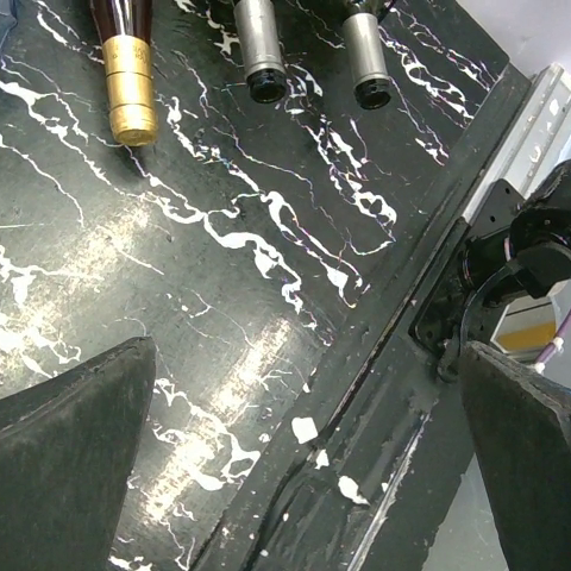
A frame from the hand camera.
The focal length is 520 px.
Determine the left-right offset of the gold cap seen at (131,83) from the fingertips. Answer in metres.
0.112 metres left
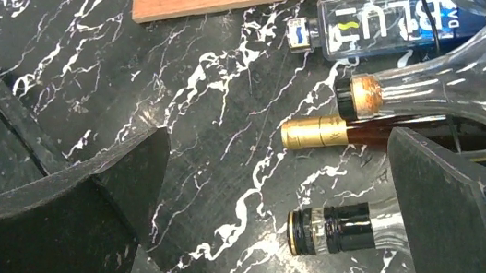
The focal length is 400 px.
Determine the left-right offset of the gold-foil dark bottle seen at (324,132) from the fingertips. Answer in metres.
0.042 metres right
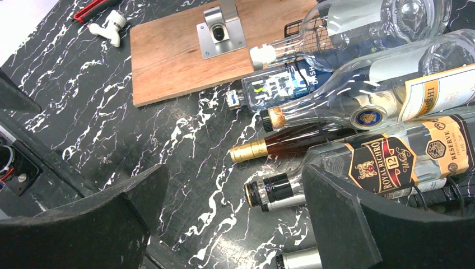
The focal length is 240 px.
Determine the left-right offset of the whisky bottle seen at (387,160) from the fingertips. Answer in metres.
0.158 metres right
